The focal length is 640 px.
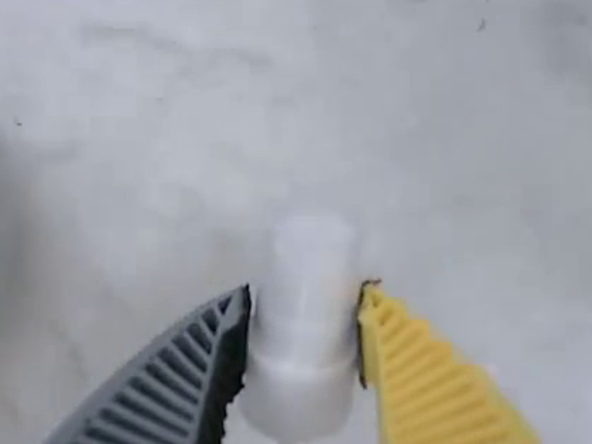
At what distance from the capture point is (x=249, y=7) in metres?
0.163

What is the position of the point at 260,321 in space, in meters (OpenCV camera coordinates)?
(-0.007, 0.019, 0.124)

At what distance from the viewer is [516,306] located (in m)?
0.172

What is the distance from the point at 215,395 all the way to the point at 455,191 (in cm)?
9.2

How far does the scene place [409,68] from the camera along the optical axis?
16.1 centimetres

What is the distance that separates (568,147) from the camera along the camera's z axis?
0.161 meters

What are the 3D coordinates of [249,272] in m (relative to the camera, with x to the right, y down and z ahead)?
(-0.013, 0.014, 0.178)

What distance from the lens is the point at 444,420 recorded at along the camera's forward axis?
95mm

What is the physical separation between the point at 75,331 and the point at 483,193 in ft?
0.402

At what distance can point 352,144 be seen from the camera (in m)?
0.167

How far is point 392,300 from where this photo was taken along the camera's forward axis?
0.124 metres

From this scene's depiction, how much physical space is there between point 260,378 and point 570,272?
93 mm

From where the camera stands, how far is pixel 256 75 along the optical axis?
0.544 feet

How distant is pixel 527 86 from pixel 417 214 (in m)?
0.042

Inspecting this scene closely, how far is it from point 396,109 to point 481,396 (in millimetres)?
87

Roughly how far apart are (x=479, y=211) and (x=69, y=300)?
0.388 feet

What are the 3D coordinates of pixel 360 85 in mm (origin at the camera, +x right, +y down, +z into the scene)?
(17, -35, 163)

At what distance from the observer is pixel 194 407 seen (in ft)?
0.316
